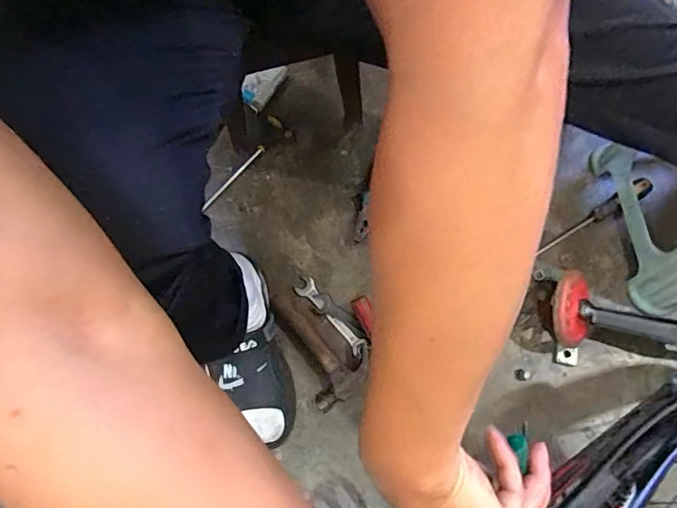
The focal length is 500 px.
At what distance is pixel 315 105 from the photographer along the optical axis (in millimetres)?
841

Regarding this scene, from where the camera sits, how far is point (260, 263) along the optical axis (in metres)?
0.760

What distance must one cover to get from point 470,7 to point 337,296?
60.1 cm

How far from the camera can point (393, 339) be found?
9.24 inches

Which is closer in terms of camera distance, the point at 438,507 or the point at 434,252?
the point at 434,252

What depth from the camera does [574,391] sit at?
711 millimetres

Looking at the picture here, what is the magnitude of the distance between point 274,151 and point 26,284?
0.680 metres

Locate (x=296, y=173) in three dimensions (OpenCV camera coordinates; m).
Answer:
(-0.068, -0.131, 0.813)

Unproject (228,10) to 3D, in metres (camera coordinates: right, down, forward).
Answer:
(-0.090, -0.200, 0.410)

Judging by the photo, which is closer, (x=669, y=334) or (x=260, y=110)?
(x=669, y=334)

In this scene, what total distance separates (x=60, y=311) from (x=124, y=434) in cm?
5.0

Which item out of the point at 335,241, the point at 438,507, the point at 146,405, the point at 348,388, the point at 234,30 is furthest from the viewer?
the point at 335,241

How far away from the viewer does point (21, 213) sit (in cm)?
17.4

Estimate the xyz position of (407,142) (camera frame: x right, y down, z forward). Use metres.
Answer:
(0.025, -0.040, 0.182)

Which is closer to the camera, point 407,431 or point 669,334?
point 407,431

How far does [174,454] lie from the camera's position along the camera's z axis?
0.193m

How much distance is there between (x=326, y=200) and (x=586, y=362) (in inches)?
17.64

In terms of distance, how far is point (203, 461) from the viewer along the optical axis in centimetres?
19.9

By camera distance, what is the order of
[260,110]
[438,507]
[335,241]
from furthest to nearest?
[260,110] > [335,241] > [438,507]

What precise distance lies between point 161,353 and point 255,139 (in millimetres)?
659

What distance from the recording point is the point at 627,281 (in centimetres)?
74.5

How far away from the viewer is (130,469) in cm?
18.0

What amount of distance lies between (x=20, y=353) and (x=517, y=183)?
185 millimetres
